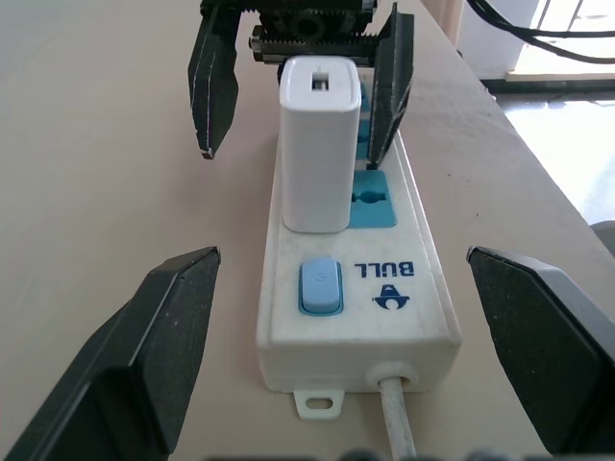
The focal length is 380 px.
farther from camera: the blue switch at (319, 286) or the point at (378, 70)?
Answer: point at (378, 70)
farther from camera: the point at (267, 336) or the point at (473, 184)?
Answer: point at (473, 184)
farther from camera: the point at (385, 406) or the point at (154, 153)?
Answer: point at (154, 153)
The point at (348, 92) is how far from the camera in mm? Leave out the unit.
Answer: 107
What is the Euclidean distance between the blue switch at (319, 286) and the point at (378, 70) in mm? Leave out the unit.
Answer: 90
the depth at the point at (263, 370) in mm? Leave out the unit.
Answer: 113
Work out how far the point at (348, 92) is from the point at (154, 153). I need it in mm. Leave out the unit.
Answer: 154
How far does the point at (267, 336) sit from the point at (473, 184) in mm? Leave out the unit.
Answer: 143
